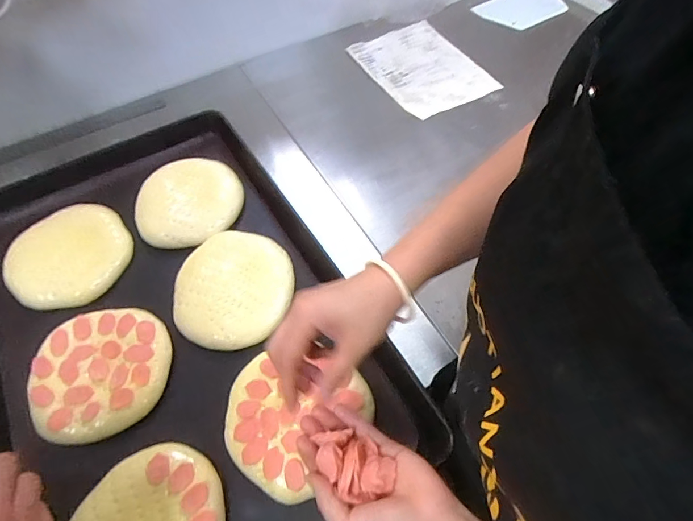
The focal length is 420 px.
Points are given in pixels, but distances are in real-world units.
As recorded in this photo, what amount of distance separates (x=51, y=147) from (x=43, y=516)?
60.6 centimetres

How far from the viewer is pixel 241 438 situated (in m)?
0.419

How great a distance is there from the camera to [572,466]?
157 mm

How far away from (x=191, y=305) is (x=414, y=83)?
565mm

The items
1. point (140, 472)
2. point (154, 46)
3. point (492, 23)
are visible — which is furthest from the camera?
point (492, 23)

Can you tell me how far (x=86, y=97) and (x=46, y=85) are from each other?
9.1cm

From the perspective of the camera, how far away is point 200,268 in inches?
20.78

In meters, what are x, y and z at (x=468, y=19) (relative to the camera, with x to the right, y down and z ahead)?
(0.281, -0.553, 0.954)

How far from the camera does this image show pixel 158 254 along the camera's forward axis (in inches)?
22.65

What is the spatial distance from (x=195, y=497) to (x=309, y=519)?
0.110 metres

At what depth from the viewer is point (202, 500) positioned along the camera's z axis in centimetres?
39.4

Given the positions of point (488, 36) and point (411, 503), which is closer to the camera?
point (411, 503)

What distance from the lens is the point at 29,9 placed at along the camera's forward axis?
0.557m

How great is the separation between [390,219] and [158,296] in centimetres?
34.0

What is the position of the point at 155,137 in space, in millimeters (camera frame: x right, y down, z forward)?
(-290, -186, 629)

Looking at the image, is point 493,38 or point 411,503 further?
point 493,38

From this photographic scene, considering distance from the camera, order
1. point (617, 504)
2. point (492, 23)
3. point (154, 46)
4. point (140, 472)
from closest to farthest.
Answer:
1. point (617, 504)
2. point (140, 472)
3. point (154, 46)
4. point (492, 23)

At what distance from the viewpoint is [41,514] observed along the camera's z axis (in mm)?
291

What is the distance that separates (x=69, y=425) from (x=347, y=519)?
0.319 metres

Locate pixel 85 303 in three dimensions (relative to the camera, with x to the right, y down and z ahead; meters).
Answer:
(-0.333, 0.055, 0.530)

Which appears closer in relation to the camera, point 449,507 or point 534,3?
point 449,507

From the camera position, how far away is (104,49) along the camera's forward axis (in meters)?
0.743

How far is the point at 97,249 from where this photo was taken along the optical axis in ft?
1.806
